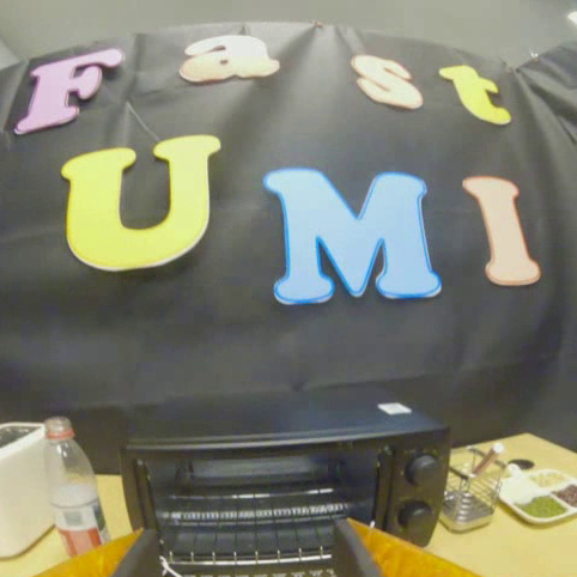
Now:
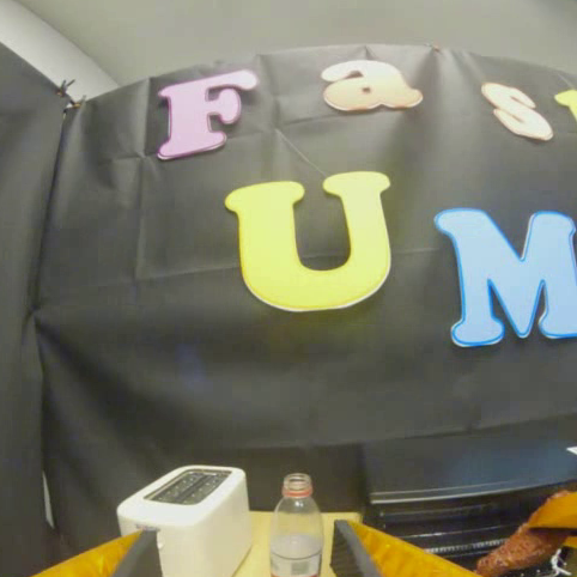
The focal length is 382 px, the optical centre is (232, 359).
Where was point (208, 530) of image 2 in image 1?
[2, 479]
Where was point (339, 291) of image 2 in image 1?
[155, 249]
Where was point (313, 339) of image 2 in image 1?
[128, 298]
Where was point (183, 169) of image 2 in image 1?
[36, 142]
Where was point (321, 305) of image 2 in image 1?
[137, 263]
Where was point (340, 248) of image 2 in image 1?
[162, 208]
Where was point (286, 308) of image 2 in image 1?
[104, 267]
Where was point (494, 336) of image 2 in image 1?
[323, 294]
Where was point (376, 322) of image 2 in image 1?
[196, 281]
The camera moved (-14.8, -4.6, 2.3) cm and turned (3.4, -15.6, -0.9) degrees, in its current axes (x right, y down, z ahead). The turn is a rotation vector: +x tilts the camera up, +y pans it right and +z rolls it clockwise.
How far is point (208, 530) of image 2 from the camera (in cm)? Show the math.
In image 1: (2, 479)
Lens distortion: too large to triangulate
Depth ~ 41.7 cm
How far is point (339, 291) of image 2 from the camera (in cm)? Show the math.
In image 1: (155, 249)
Lens distortion: too large to triangulate
Depth ~ 67.7 cm
